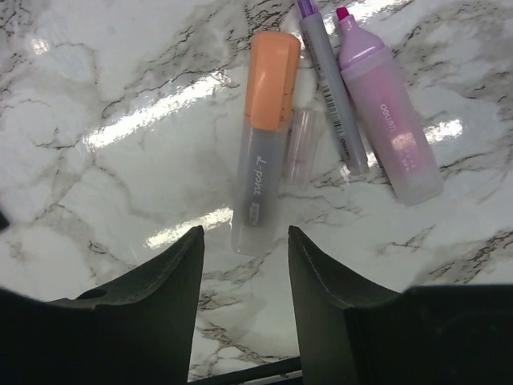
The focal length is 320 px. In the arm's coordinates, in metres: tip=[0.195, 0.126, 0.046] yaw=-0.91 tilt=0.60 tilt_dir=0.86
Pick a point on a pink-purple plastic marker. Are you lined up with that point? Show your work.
Pink-purple plastic marker: at (371, 72)
Spot straight below the gripper: (254, 213)
Gap right in the picture: about 0.057 m
Gap up in the picture: about 0.073 m
Picture right, in the arm's axes = (cos(yaw), sin(yaw)) = (cos(-0.91), sin(-0.91)) = (0.614, -0.790)
Picture up, in the arm's axes = (-sin(yaw), cos(yaw)) = (0.790, 0.614)
Move = gap right * picture right + gap up * picture up = 0.057 * (0.614, -0.790) + 0.073 * (0.790, 0.614) = (0.093, 0.000) m
New position = tip + move = (0.195, 0.126) + (0.093, 0.000) = (0.288, 0.126) m
Distance to move = sqrt(0.093^2 + 0.000^2) = 0.093 m
Lined up (within 0.02 m)? 0.093 >= 0.02, so no
